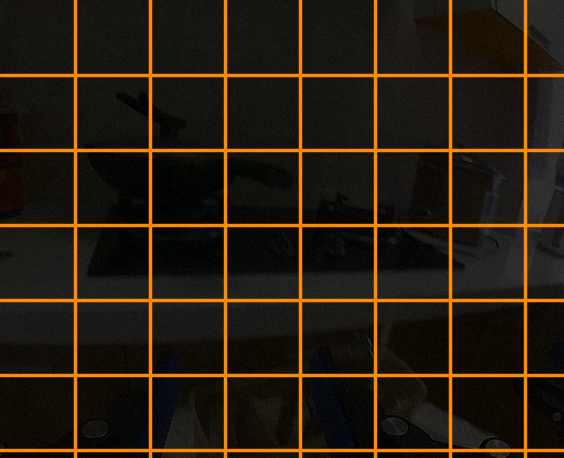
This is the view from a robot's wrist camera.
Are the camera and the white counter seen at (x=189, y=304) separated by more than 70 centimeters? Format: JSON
{"answer": false}

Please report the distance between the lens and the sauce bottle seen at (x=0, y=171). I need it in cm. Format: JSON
{"answer_cm": 59.4}

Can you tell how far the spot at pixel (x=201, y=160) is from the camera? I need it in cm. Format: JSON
{"answer_cm": 53.4}

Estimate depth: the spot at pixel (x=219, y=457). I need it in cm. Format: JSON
{"answer_cm": 18.4}

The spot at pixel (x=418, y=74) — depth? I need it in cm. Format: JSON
{"answer_cm": 109.9}

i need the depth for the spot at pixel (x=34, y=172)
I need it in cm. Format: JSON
{"answer_cm": 77.9}

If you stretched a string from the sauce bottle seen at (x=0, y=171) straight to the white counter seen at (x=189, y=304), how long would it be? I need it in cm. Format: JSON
{"answer_cm": 56.6}

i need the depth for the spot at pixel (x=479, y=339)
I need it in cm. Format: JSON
{"answer_cm": 70.1}

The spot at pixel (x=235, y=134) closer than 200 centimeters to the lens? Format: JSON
{"answer": true}

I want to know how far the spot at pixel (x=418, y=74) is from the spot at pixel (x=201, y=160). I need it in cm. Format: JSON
{"answer_cm": 92.8}

